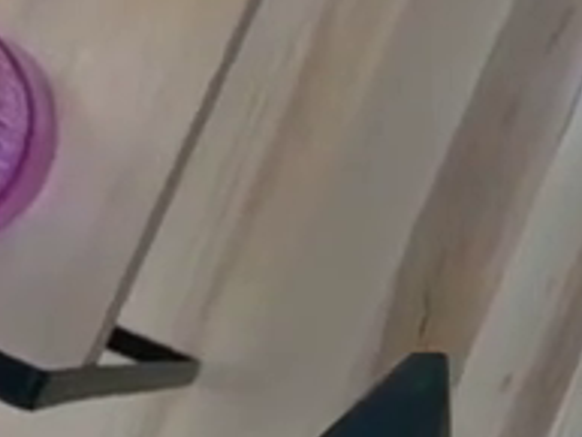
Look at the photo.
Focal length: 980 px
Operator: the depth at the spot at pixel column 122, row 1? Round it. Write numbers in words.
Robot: Thirty centimetres.
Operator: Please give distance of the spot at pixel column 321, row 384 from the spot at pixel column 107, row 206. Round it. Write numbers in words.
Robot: Sixteen centimetres.
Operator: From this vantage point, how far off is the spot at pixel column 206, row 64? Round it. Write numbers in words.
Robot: Twenty-nine centimetres.
